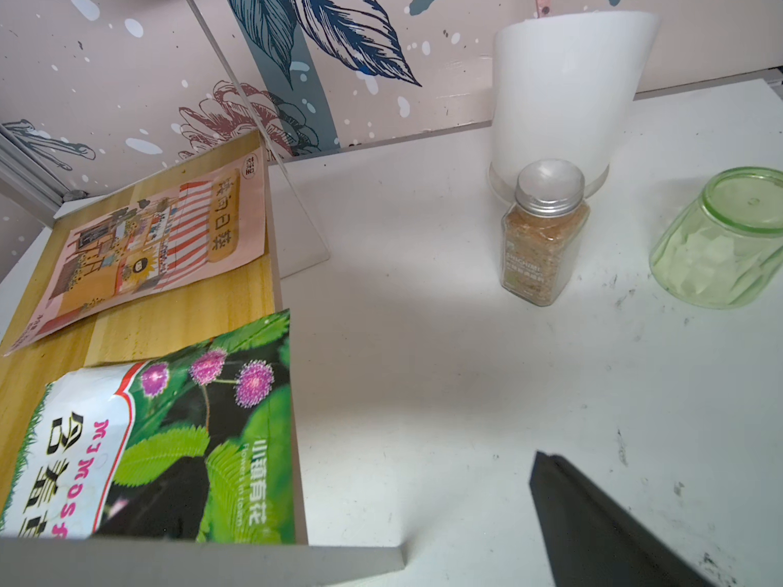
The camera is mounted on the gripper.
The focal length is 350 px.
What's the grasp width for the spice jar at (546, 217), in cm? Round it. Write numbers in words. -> Six centimetres.
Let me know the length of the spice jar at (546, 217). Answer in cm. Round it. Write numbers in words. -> Eleven centimetres.
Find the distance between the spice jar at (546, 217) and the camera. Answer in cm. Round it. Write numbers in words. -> Twenty-four centimetres.
